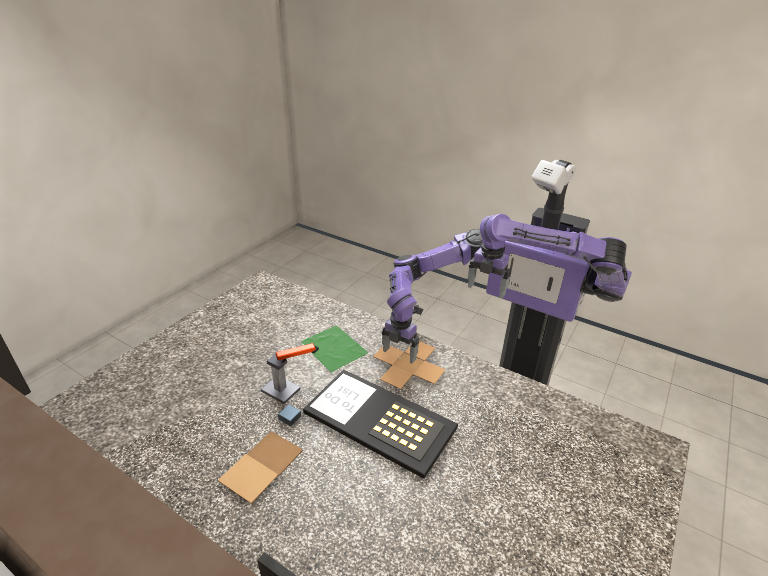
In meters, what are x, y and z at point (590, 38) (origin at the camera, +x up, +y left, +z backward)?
(1.292, -1.069, -2.587)

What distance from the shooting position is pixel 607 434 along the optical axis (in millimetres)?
1473

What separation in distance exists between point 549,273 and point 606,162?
1.435 m

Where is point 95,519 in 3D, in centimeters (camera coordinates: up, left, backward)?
(-31.0, 38.7, -66.9)

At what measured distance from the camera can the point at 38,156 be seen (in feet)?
8.250

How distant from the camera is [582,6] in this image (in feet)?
8.337

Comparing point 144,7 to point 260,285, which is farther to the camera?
point 144,7

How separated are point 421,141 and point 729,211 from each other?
184.0cm

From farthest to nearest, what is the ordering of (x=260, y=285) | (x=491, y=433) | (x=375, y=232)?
(x=375, y=232) > (x=260, y=285) > (x=491, y=433)

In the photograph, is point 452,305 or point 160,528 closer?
point 160,528

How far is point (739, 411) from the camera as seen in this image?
2.691 m

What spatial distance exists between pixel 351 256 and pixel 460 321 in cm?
112.5

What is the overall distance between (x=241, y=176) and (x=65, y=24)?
144.2cm

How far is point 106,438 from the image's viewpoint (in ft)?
4.684

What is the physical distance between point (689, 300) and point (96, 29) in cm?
357.0

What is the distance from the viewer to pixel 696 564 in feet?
6.584

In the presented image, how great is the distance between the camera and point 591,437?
1463mm

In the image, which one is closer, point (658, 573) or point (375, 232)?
point (658, 573)

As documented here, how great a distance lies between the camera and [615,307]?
3201 millimetres

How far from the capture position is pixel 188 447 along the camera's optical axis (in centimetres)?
140.7

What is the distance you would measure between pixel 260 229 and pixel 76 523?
3.541 metres

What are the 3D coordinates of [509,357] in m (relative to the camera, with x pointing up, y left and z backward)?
(-0.315, -0.569, -2.264)

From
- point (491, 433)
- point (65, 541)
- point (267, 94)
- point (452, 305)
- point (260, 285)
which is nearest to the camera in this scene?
point (65, 541)
